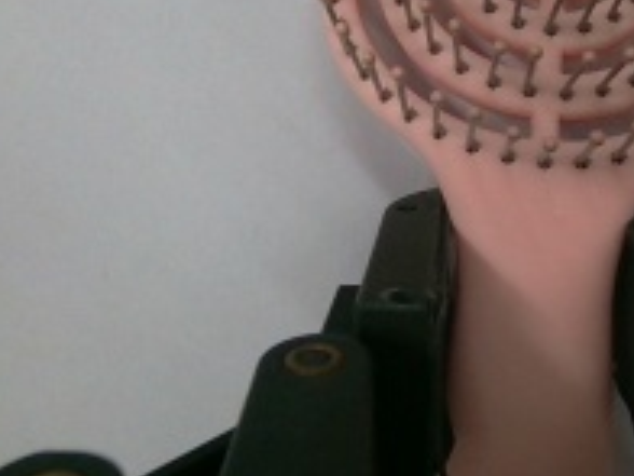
Input: how far away is the surface at 137,131 from the camera in this shot
Answer in a sentence.
Output: From the look of it, the surface at 137,131 is 0.121 meters from the camera.
Input: distance the surface at 354,144 and the surface at 460,471
Answer in a sentence.
Output: distance from the surface at 354,144 to the surface at 460,471 is roughly 0.055 meters
Input: Distance of the surface at 185,85 relative to the surface at 467,335? Answer in a sentence.
Output: Between the surface at 467,335 and the surface at 185,85, the distance is 0.068 meters.
Input: Tell me: the surface at 564,370 or the surface at 108,27, which is nearer the camera? Answer in a sentence.
Output: Depth-wise, of the surface at 564,370 and the surface at 108,27, the nearer is the surface at 564,370.
Input: depth check: the surface at 354,144 beyond the surface at 467,335?
Output: yes
Input: Nearer to camera: the surface at 460,471, or the surface at 185,85? Answer in a sentence.
Output: Looking at the surface at 460,471 and the surface at 185,85, what sits nearer the lens is the surface at 460,471.
Input: how far the surface at 108,27 from the surface at 137,131
Answer in a sentence.
Output: Going straight from the surface at 108,27 to the surface at 137,131 covers 0.018 meters.
